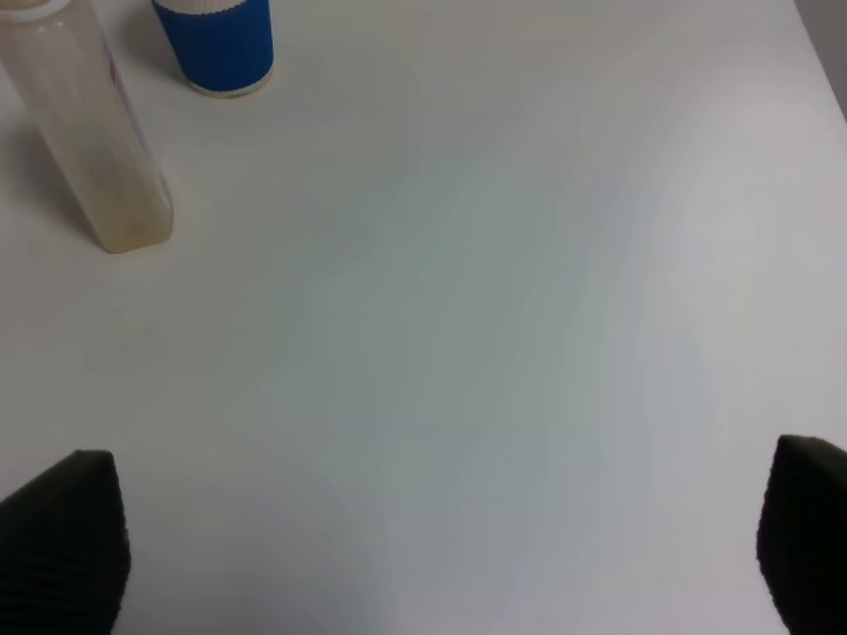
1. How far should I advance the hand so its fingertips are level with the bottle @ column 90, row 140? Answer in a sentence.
Measured along the approach axis, the fingertips are short of the bottle @ column 90, row 140 by 26.3 cm.
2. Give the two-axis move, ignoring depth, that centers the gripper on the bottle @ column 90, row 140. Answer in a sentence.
The lateral and vertical move bringing the gripper in line with the bottle @ column 90, row 140 is 15.0 cm to the left and 1.2 cm up.
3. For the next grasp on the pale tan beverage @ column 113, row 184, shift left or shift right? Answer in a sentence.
In this image, the pale tan beverage @ column 113, row 184 sits on the gripper's left.
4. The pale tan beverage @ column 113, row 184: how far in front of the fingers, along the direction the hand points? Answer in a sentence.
The along-axis distance from the fingertips to the pale tan beverage @ column 113, row 184 works out to 28.1 cm.
